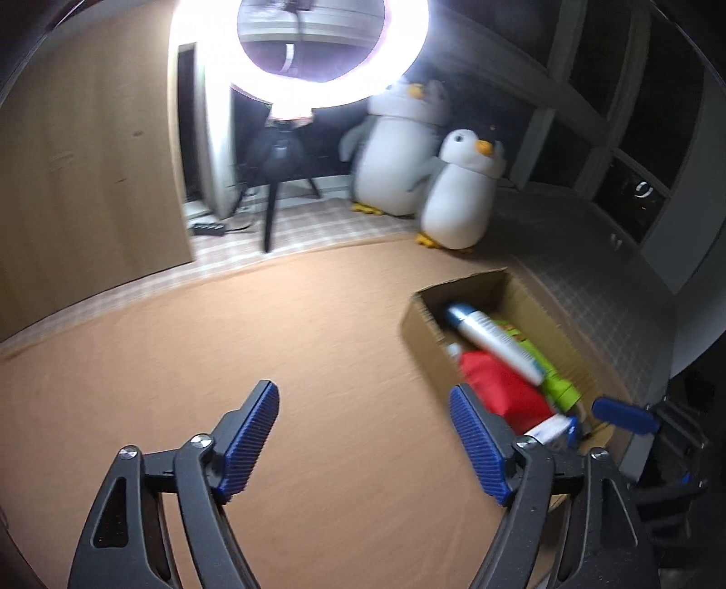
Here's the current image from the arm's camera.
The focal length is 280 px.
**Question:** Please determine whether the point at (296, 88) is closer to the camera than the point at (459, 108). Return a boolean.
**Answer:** true

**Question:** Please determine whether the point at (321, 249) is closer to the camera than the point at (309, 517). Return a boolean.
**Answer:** false

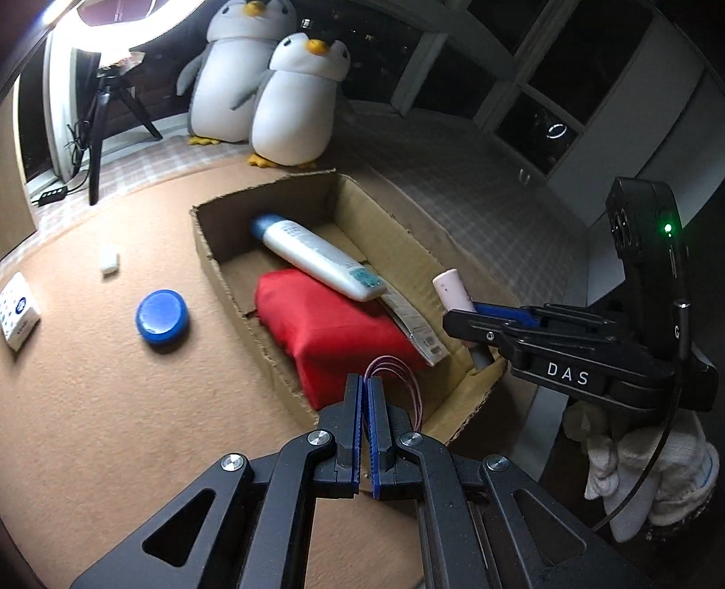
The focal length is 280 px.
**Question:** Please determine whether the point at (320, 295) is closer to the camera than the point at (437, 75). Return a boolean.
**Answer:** true

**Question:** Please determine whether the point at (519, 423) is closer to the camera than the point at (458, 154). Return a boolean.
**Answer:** true

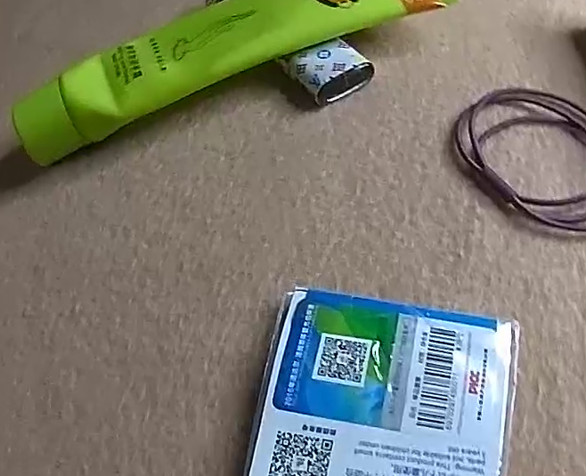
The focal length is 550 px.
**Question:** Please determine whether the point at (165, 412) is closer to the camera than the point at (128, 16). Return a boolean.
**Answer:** true

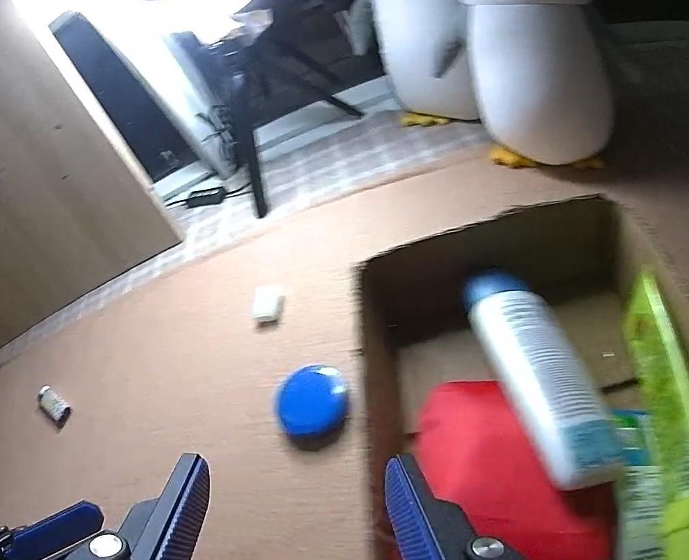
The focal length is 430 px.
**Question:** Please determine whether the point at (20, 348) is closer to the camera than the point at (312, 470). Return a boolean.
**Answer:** false

